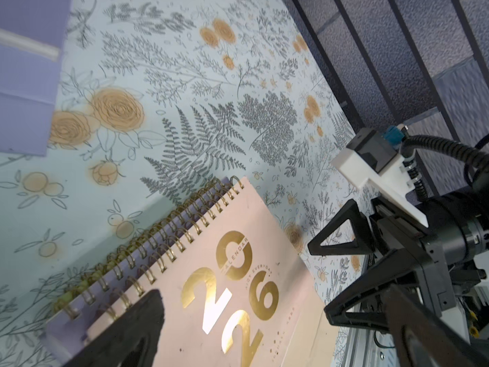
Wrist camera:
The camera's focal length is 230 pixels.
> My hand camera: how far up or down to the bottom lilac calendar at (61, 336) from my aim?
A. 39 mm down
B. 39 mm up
A
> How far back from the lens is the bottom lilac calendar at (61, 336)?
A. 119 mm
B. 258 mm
A
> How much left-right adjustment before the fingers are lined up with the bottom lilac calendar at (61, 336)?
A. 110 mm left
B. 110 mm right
A
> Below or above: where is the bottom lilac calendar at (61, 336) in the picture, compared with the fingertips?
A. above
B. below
B
